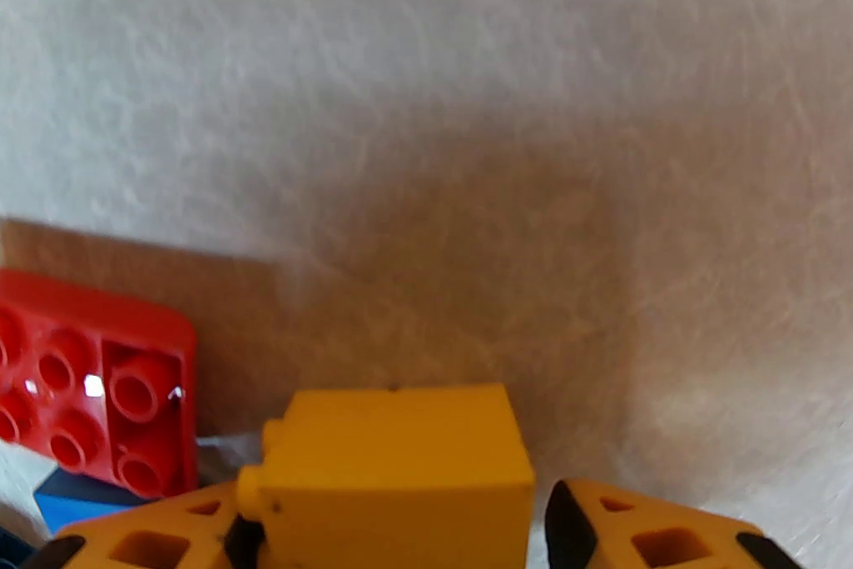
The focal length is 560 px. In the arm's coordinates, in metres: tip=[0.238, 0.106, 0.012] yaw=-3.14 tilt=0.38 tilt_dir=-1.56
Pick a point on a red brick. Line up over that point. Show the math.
Red brick: pixel (61, 377)
Where the gripper would land: (408, 490)
Error right in the image ≈ -0.062 m
Error up in the image ≈ 0.020 m
Image right, in the arm's axes = (cos(yaw), sin(yaw)) = (cos(-3.14), sin(-3.14)) = (-1.000, -0.002)
Image up, in the arm's axes = (-sin(yaw), cos(yaw)) = (0.002, -1.000)
Move = error right × image right + error up × image up = -0.062 × (-1.000, -0.002) + 0.020 × (0.002, -1.000) = (0.062, -0.020) m
Goal = tip + move = (0.238, 0.106) + (0.062, -0.020) = (0.300, 0.086) m
Distance to move = √(0.062² + (-0.020)²) = 0.065 m
Lined up before the move (within 0.02 m)? 0.065 ≥ 0.02, so no
